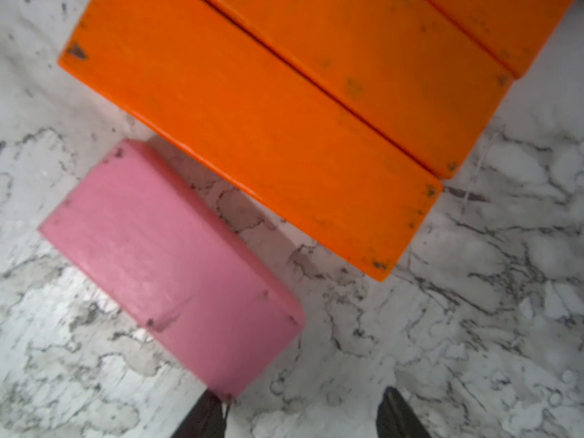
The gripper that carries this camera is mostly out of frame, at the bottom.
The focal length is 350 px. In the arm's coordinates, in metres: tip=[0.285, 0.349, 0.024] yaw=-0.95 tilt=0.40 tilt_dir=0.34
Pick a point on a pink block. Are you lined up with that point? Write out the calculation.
Pink block: at (170, 264)
Going straight down, the gripper lands at: (304, 395)
Gap right in the image ≈ -0.033 m
Gap up in the image ≈ 0.042 m
Image right, in the arm's axes = (cos(yaw), sin(yaw)) = (cos(-0.95), sin(-0.95)) = (0.582, -0.813)
Image up, in the arm's axes = (-sin(yaw), cos(yaw)) = (0.813, 0.582)
Move = gap right × image right + gap up × image up = -0.033 × (0.582, -0.813) + 0.042 × (0.813, 0.582) = (0.015, 0.051) m
Target = tip + move = (0.285, 0.349) + (0.015, 0.051) = (0.300, 0.400) m
Length of the move = √(0.015² + 0.051²) = 0.053 m
Lined up (within 0.02 m)? 0.053 ≥ 0.02, so no
